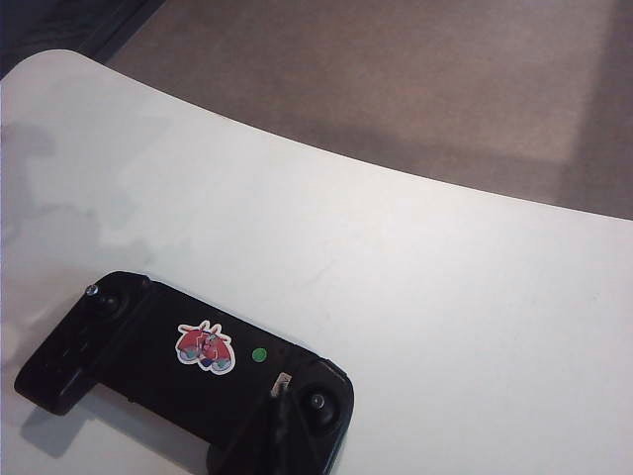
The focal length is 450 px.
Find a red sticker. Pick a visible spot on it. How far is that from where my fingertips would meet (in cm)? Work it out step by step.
Where the fingertips would meet: pixel (280, 411), depth ≈ 9.6 cm
Red sticker: pixel (205, 347), depth ≈ 30.7 cm
Forward = object depth − fingertip depth = 30.7 − 9.6 = 21.1 cm
Right of the fingertips ≈ -7.1 cm
Down from the fingertips ≈ 3.9 cm
Distance = √(forward² + right² + down²) = √(21.1² + (-7.1)² + 3.9²) = 22.6 cm
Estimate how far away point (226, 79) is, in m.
1.30
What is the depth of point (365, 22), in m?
1.36
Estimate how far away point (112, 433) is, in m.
0.32
